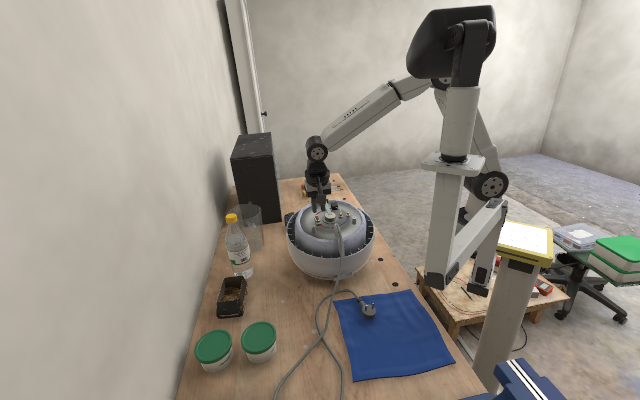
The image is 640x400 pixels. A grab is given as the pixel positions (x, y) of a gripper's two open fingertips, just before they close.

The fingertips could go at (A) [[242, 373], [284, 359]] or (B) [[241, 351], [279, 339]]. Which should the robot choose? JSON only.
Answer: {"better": "B", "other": "slips"}

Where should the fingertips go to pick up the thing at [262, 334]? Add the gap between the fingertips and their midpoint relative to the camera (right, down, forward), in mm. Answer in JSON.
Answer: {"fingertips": [[241, 352], [279, 338]], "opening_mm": 90, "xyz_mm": [-138, 338, 656]}

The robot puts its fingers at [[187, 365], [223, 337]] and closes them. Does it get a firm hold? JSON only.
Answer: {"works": false, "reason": "finger_hits_object"}

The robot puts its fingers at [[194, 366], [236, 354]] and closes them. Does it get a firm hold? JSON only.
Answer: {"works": true}

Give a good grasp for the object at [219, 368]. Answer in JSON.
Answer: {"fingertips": [[195, 361], [236, 349]]}

